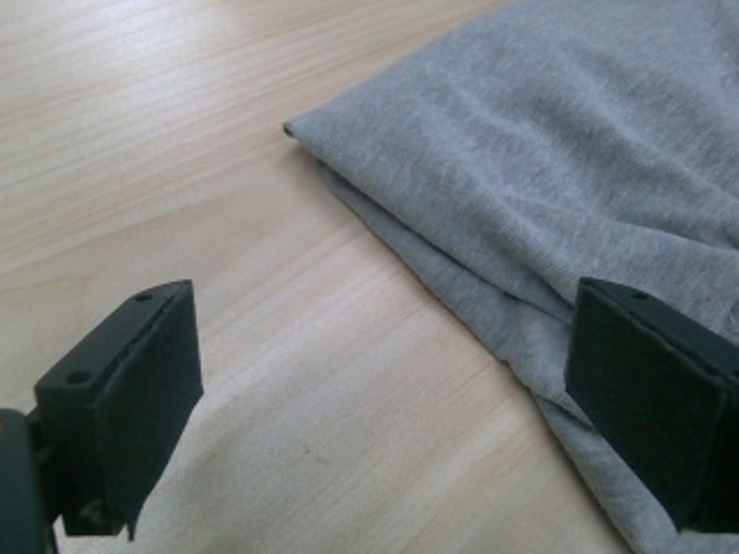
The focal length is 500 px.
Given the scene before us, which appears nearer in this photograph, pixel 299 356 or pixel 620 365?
pixel 620 365

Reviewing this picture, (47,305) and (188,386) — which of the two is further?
(47,305)

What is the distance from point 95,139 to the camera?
0.162m

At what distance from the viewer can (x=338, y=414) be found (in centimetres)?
13.3

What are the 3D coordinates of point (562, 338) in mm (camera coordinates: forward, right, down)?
(146, 54, 17)

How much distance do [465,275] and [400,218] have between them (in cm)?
2.6

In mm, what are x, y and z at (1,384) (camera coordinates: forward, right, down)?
(119, -93, 27)

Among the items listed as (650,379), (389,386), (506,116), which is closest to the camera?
(650,379)

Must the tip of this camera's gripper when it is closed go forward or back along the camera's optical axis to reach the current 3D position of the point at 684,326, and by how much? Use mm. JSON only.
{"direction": "back", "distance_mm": 34}

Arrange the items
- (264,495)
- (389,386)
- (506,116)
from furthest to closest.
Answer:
(506,116) → (389,386) → (264,495)

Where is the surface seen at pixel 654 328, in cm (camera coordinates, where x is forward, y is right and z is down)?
(7.8, 4.2, 0.8)

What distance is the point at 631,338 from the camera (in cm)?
8.1

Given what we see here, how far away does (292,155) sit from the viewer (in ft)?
0.574

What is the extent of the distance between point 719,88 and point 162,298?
0.191m

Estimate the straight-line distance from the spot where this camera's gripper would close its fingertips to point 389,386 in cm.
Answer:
3.6

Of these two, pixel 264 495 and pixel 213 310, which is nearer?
pixel 264 495

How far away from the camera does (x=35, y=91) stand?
0.548 feet

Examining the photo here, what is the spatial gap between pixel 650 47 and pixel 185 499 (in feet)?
0.664

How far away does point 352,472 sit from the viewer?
0.127 meters

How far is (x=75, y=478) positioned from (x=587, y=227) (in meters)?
0.129

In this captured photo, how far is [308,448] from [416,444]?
0.029 m

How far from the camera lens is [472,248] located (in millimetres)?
147

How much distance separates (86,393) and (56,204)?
113 millimetres

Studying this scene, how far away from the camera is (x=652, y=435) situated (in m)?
0.077

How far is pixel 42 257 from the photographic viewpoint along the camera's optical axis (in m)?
0.138

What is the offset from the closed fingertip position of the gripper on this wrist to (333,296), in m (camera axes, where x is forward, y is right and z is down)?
(0.037, -0.013, -0.001)

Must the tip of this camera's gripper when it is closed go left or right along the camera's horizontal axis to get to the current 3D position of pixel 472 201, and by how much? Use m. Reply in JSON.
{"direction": "right", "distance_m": 0.027}
